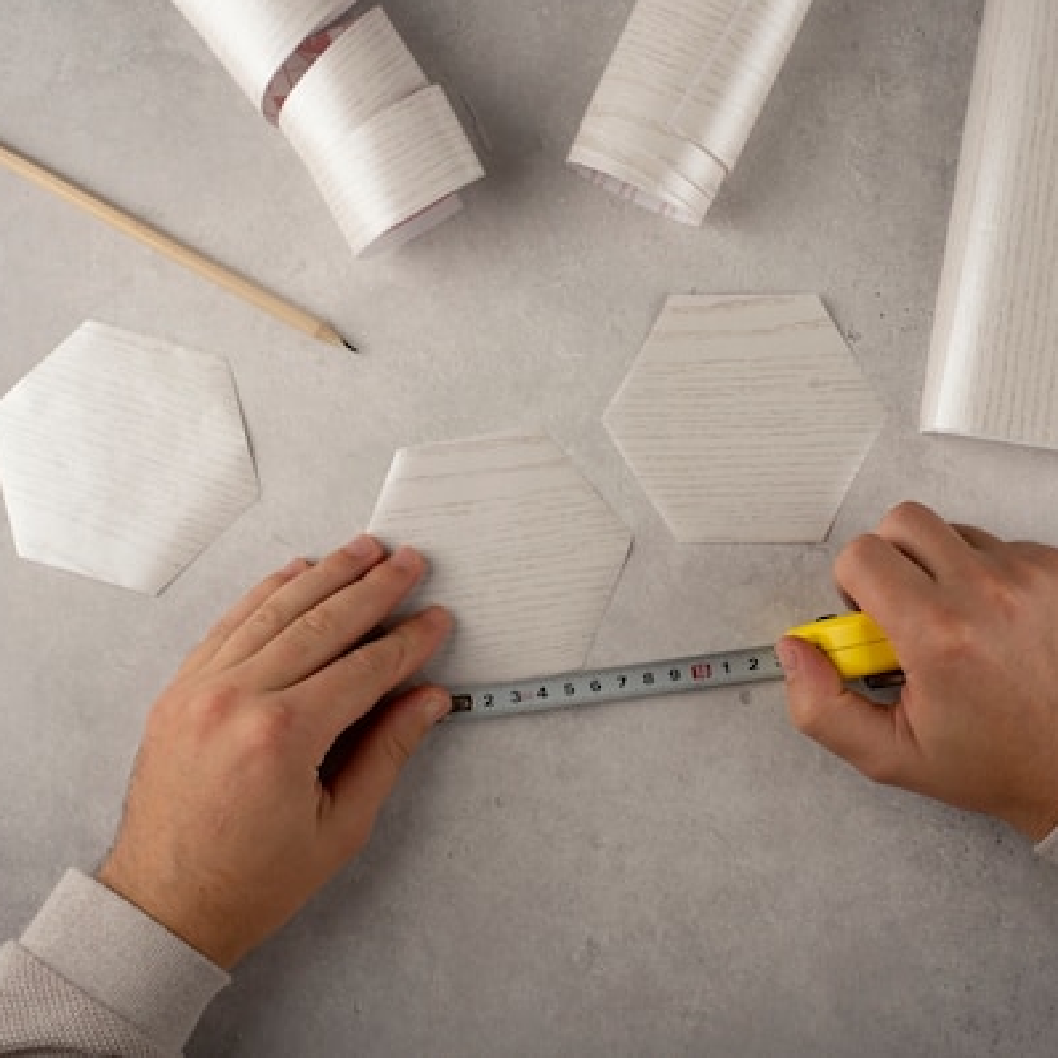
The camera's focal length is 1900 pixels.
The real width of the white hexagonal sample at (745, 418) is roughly 10.0 centimeters.
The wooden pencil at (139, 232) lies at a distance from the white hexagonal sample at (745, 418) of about 23.8 centimeters.
